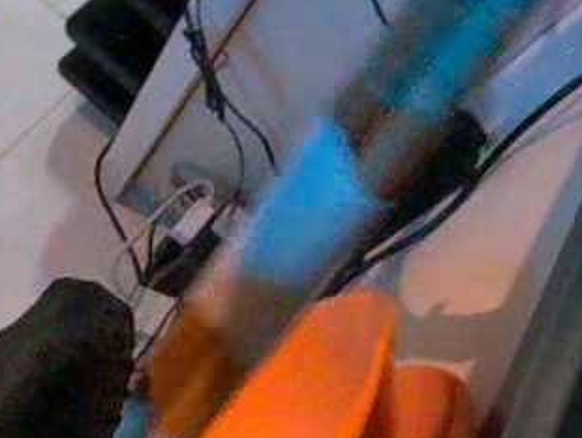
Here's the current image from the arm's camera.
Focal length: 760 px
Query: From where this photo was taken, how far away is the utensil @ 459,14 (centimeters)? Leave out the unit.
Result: 8.2
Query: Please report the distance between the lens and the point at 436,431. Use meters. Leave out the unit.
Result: 0.275
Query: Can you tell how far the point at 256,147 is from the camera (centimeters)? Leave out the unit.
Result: 71.8
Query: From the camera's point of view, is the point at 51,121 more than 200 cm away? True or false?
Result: false
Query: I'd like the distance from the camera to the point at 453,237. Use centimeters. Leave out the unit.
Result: 47.4
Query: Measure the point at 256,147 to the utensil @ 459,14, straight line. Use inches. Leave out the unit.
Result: 25.2
